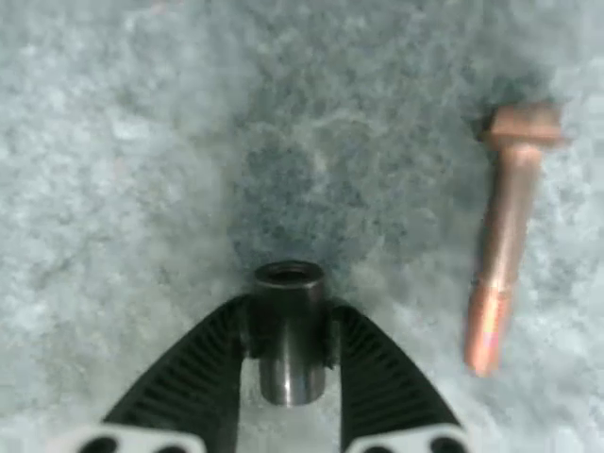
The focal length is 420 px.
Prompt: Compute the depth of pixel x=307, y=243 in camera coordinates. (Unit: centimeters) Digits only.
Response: 11.0

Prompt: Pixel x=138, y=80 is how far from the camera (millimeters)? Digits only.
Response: 97

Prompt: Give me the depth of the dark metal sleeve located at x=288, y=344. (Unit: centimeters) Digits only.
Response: 10.4

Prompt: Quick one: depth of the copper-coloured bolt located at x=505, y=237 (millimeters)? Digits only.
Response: 105

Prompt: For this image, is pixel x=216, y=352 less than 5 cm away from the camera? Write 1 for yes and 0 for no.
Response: 0

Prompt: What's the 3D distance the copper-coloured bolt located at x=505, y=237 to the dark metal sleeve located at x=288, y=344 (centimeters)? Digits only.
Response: 5.9

